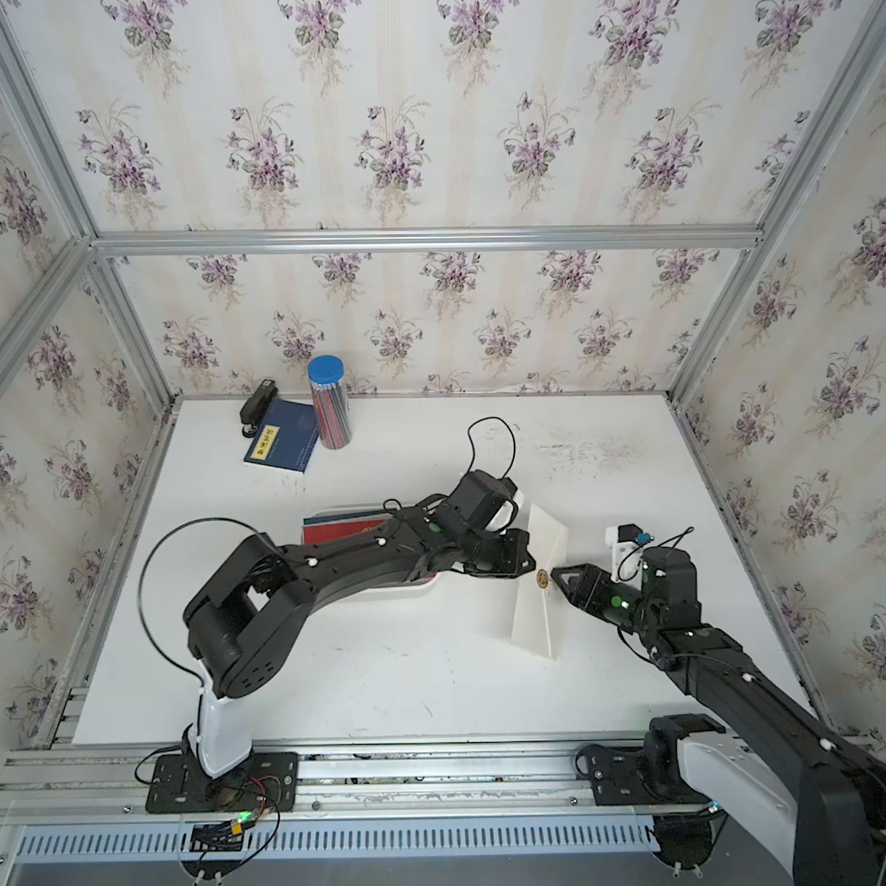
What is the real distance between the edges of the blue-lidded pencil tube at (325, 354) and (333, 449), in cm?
20.5
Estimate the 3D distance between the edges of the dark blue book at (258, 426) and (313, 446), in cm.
13.1
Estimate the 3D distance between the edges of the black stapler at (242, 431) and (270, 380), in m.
0.143
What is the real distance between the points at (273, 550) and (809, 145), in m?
1.012
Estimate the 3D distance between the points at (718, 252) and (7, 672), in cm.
138.6
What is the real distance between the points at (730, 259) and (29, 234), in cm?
121.1
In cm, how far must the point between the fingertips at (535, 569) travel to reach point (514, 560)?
11.0
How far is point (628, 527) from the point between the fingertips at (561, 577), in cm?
14.0
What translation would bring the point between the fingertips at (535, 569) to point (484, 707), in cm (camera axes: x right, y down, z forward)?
-8.1, 20.6, -1.5
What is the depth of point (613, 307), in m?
1.117
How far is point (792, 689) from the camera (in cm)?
84.1
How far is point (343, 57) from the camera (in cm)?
78.5
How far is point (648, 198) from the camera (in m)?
0.949
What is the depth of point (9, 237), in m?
0.791
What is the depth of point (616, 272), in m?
1.058
